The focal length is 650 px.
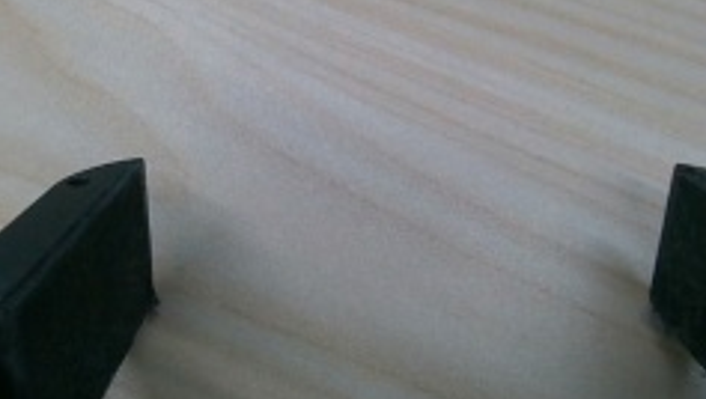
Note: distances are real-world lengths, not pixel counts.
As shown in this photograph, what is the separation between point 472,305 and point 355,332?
0.019m

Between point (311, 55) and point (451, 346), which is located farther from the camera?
point (311, 55)

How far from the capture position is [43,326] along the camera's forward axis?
61 millimetres

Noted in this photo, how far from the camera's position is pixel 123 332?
0.083 m

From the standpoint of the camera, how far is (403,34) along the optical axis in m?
0.125

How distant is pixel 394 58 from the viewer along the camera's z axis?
12.2 centimetres

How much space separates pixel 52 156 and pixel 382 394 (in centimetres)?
6.9

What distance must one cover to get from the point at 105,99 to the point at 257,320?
0.166 feet

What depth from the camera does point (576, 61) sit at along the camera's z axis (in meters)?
0.123

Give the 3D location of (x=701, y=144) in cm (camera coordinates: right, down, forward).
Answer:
(6.2, -1.0, 11.6)

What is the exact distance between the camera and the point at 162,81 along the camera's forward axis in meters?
0.119

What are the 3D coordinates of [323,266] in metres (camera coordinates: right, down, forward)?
(-0.005, 0.011, 0.105)

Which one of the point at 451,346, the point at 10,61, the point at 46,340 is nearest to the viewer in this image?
the point at 46,340

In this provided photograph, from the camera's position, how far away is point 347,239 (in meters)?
0.107

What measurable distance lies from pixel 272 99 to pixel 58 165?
0.039 m

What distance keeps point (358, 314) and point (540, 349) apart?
1.09 inches

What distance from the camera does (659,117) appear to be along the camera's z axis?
0.387 ft

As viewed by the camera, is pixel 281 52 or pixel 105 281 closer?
pixel 105 281

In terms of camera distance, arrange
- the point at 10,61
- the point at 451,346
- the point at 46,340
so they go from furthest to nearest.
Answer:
1. the point at 10,61
2. the point at 451,346
3. the point at 46,340

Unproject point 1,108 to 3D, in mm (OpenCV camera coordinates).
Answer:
(-64, -17, 116)

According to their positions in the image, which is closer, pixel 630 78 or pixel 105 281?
pixel 105 281

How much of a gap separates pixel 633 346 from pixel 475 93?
50 millimetres

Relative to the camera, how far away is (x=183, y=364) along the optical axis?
9.8cm
